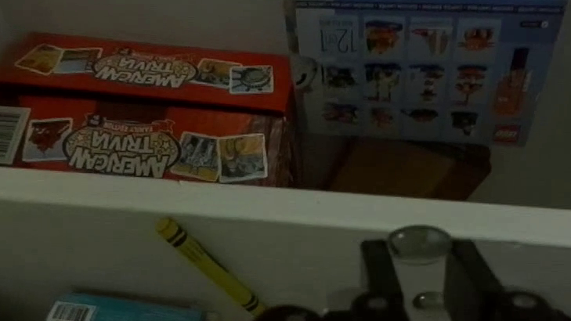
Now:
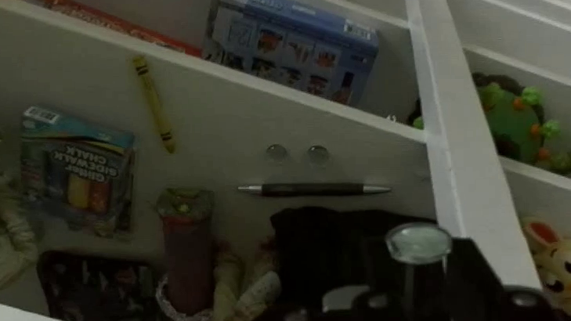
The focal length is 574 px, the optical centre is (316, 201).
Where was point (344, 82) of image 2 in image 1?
[514, 64]
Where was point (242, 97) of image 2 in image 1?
[347, 243]
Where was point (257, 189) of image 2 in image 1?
out of view
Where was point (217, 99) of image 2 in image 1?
[307, 250]
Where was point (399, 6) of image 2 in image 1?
out of view
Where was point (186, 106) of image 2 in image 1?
[263, 264]
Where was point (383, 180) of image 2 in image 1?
out of view
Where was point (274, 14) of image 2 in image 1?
out of view
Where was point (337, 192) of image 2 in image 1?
out of view
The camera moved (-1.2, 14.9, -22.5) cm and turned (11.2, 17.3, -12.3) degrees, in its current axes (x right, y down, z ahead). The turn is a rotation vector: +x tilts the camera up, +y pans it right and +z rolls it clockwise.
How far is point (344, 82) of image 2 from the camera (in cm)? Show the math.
Same point in image 1: (514, 64)
Lens distortion: small
Without the rotation = (514, 64) rotated by (-11.2, -17.3, 12.3) degrees = (343, 207)
Parallax in y = 207 - 82 = 125 px
Pixels from centre = 207 - 201 = 6 px
Depth = (focal length × move down - pixels from centre × move ahead) / parallax = (574 × 14.9 - 6 × (-22.5)) / 125 = (8552.6 - (-135)) / 125 = 8687.6 / 125 = 69.5 cm
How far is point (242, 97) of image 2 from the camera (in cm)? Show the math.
Same point in image 1: (347, 243)
Lens distortion: small
Without the rotation = (347, 243) rotated by (-11.2, -17.3, 12.3) degrees = (146, 349)
Parallax in y = 349 - 97 = 252 px
Pixels from centre = 349 - 201 = 148 px
Depth = (focal length × move down - pixels from centre × move ahead) / parallax = (574 × 14.9 - 148 × (-22.5)) / 252 = (8552.6 - (-3330)) / 252 = 11882.6 / 252 = 47.2 cm
